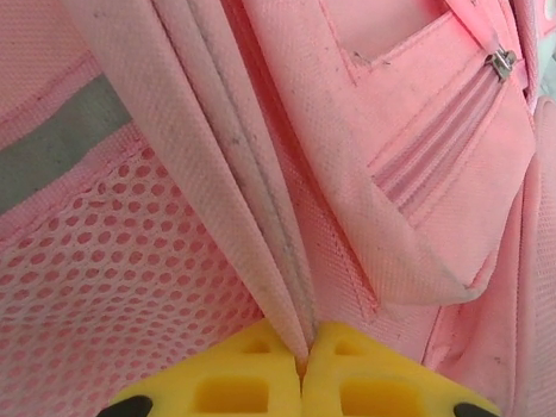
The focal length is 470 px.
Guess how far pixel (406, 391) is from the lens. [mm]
Roughly 68 mm from the viewpoint.
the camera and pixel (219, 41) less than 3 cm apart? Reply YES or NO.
NO
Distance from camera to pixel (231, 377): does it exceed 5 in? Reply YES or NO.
NO
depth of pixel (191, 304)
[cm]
9.9 cm.
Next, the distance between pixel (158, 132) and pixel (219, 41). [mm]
I'd say 17 mm.
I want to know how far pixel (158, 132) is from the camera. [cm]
Approximately 7.5 cm.
